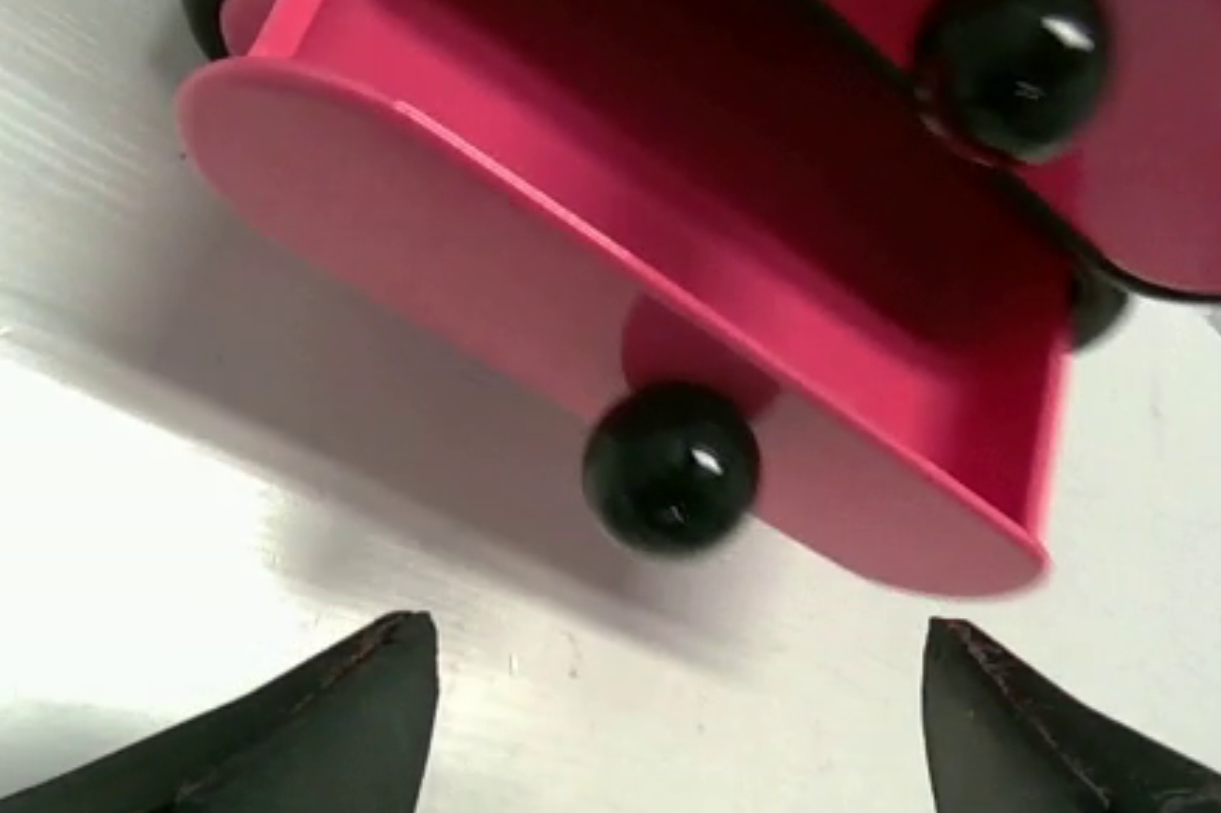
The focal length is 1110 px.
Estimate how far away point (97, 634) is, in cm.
21.5
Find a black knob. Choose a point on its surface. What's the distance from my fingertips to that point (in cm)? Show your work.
Where the fingertips would meet: pixel (673, 641), depth ~ 14.9 cm
Black knob: pixel (673, 451), depth ~ 17.9 cm
Ahead = object depth - fingertip depth = 17.9 - 14.9 = 3.0 cm
Right of the fingertips ~ -0.1 cm
Down from the fingertips ~ -2.7 cm
Total distance = sqrt(ahead**2 + right**2 + down**2) = sqrt(3.0**2 + (-0.1)**2 + (-2.7)**2) = 4.0 cm
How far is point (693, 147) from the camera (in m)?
0.226
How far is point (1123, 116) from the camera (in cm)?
18.6
